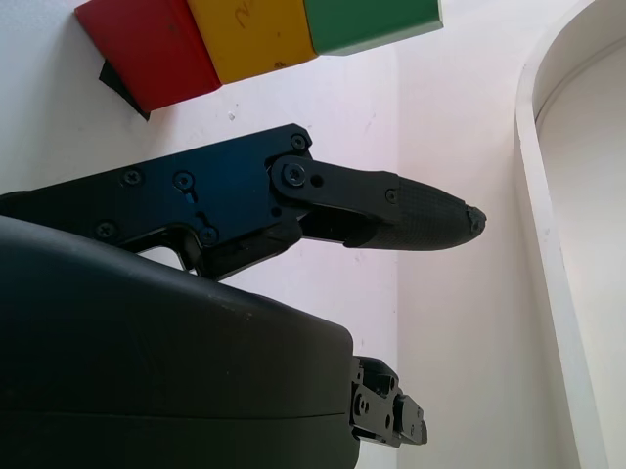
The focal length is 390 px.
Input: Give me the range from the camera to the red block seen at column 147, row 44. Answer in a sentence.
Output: The red block seen at column 147, row 44 sits 6.3 in from the camera.
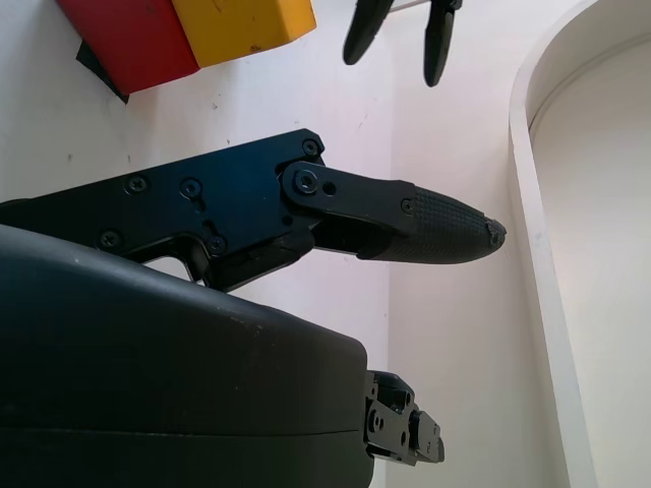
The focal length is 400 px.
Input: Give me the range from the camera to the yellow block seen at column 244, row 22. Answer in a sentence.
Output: The yellow block seen at column 244, row 22 sits 6.4 in from the camera.
